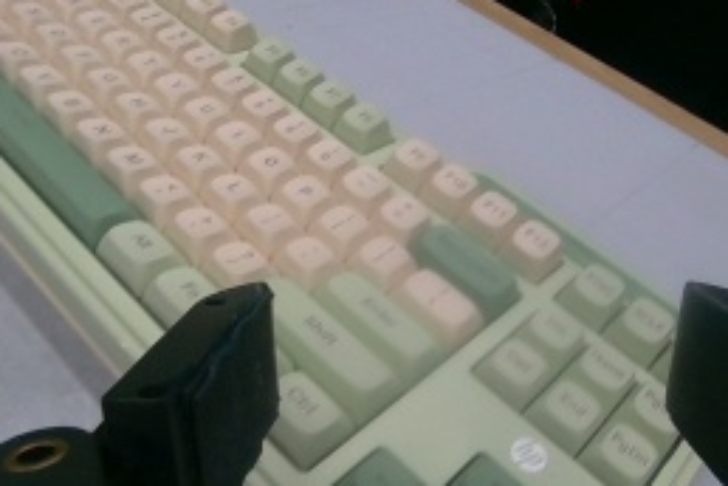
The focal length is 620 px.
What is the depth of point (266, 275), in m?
0.18
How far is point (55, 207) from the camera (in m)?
0.19
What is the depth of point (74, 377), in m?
0.17
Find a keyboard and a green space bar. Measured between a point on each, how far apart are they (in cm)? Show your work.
Keyboard: pixel (179, 168), depth ≈ 20.6 cm
Green space bar: pixel (80, 193), depth ≈ 18.5 cm
Difference across the image ≈ 2.5 cm
Depth difference = 20.6 - 18.5 = 2.1 cm
Straight-line distance = √(difference across the image² + depth difference²) = √(2.5² + 2.1²) = 3.3 cm
